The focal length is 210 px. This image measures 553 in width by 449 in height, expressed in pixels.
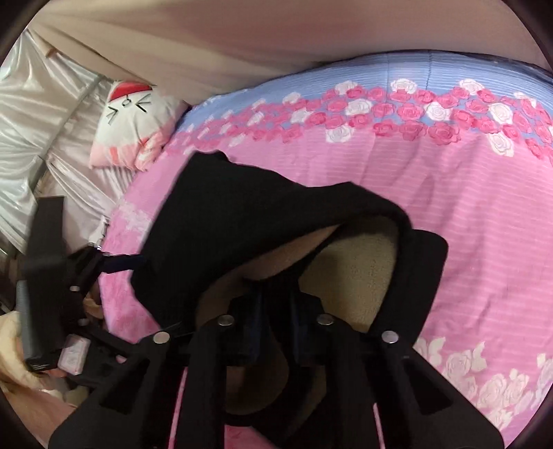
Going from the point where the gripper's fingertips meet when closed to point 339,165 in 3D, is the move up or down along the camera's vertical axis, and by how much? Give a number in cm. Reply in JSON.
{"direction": "up", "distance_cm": 9.9}

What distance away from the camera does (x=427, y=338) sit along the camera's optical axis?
102 millimetres

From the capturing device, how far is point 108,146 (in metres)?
0.563

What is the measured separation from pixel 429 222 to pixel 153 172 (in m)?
0.705

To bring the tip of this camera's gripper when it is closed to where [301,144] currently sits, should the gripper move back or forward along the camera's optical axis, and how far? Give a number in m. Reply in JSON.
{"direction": "forward", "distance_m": 0.130}

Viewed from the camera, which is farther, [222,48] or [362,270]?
[222,48]

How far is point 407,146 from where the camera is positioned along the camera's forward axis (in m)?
0.174

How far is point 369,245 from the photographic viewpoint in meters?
0.120

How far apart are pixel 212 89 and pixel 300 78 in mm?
315

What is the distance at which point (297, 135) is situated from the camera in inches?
10.71

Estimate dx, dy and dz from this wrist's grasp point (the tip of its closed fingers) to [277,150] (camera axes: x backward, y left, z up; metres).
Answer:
(-0.151, -0.002, 0.138)

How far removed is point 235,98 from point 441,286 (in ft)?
1.899

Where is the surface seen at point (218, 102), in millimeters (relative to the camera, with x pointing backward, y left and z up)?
(-547, 168, 367)

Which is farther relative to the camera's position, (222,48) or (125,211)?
(125,211)

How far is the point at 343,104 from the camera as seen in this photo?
0.253m

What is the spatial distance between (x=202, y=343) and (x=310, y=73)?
1.461ft

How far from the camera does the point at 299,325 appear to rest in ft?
0.255

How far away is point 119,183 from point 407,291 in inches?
38.97

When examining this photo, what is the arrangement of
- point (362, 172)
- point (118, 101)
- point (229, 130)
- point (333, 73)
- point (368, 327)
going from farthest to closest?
point (118, 101) > point (229, 130) > point (333, 73) > point (362, 172) > point (368, 327)

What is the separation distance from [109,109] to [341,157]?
0.822 metres

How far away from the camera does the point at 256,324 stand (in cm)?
8.0

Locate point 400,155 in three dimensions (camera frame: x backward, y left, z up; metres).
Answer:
(-0.175, -0.124, 0.068)

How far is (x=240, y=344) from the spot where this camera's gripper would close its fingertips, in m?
0.063

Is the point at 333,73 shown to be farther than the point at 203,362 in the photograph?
Yes

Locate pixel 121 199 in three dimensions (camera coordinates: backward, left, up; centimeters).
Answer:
(-74.3, 66.4, 10.8)

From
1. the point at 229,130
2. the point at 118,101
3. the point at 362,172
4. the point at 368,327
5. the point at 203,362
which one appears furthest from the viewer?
the point at 118,101

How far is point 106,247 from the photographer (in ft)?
1.964
